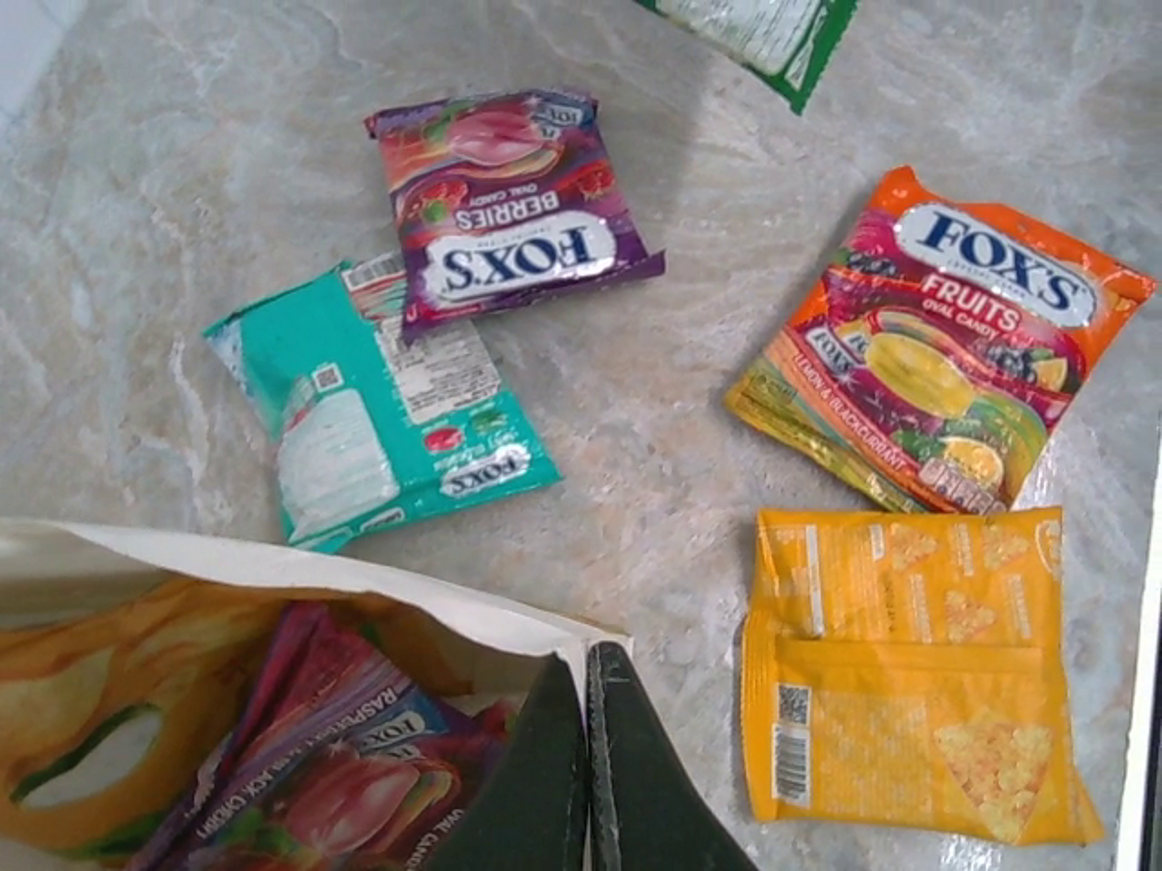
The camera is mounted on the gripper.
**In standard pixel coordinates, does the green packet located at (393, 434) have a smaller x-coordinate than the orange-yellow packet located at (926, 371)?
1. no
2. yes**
2

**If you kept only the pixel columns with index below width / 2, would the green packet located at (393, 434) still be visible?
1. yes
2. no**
1

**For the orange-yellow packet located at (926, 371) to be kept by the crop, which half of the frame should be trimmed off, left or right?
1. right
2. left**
2

